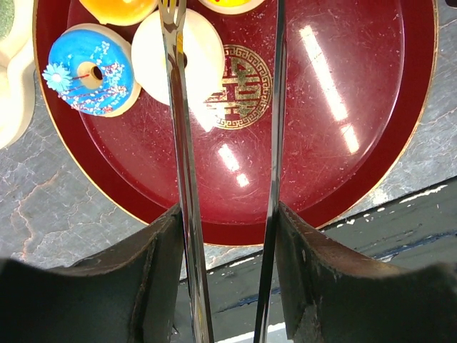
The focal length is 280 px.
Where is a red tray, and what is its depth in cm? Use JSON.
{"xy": [360, 64], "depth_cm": 22.2}
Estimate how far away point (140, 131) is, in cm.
25.8
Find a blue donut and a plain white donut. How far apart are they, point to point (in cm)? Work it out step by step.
Blue donut: at (78, 46), depth ≈ 19.9 cm
Plain white donut: at (203, 48), depth ≈ 19.6 cm
Offset in the image plane ≈ 9.0 cm
Depth offset = 19.9 - 19.6 = 0.3 cm
Total distance = √(offset in the image plane² + depth offset²) = √(9.0² + 0.3²) = 9.0 cm
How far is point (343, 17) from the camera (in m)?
0.209
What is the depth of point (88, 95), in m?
0.214
